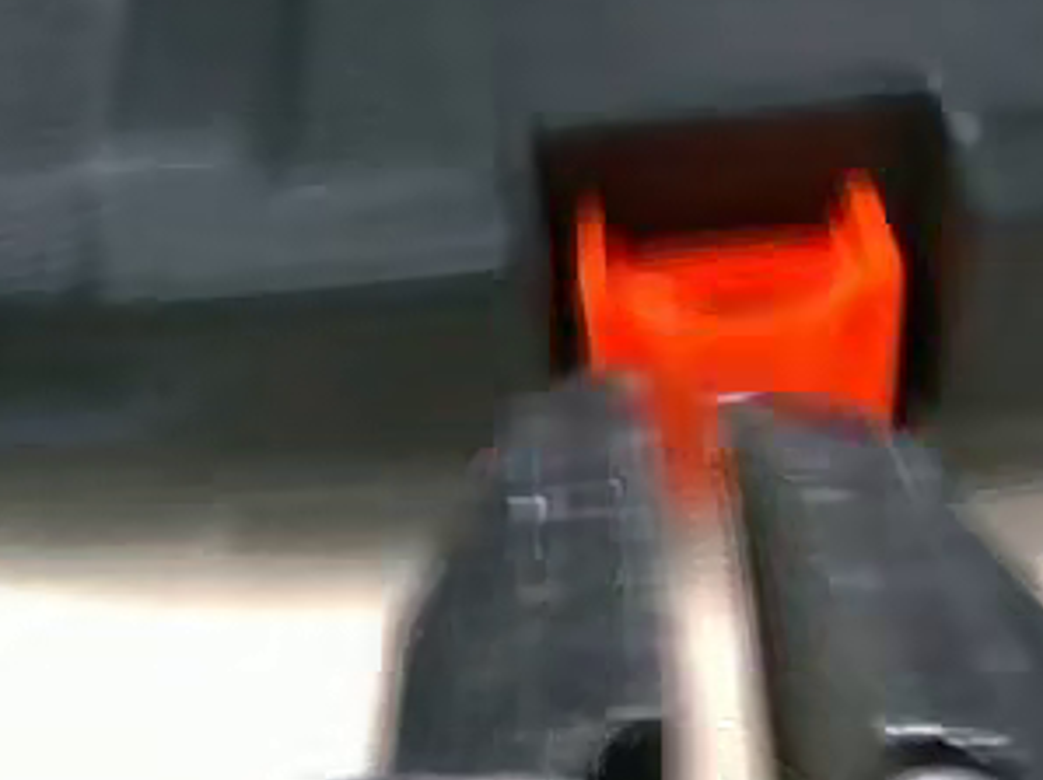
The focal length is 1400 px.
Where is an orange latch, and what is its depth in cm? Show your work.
Location: (789, 306)
Endpoints: (586, 345), (900, 316)
Span in pixels = √((900 − 586)² + (345 − 316)²) = 315 px
Physical span ≈ 2.9 cm
Distance = focal length × physical span ÷ span in pixels = 1400 × 2.9 ÷ 315 = 12.9 cm
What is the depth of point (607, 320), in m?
0.12
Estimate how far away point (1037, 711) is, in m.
0.07
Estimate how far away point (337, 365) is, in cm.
12.5
